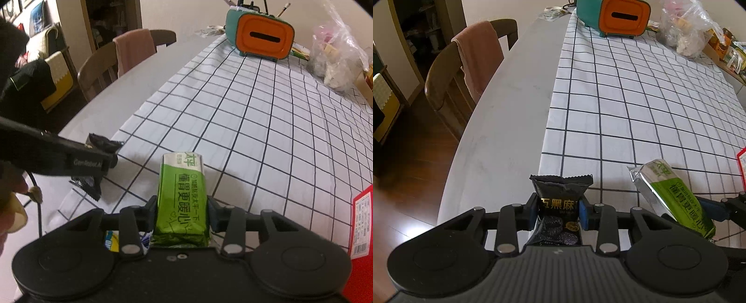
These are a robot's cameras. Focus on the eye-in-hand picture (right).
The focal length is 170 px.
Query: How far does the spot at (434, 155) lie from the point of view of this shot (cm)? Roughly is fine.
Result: 106 centimetres
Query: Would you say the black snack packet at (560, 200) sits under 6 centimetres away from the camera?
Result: No
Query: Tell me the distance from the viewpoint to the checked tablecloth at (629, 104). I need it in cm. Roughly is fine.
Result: 27 centimetres
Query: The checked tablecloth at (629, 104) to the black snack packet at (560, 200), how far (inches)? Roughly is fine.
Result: 9 inches
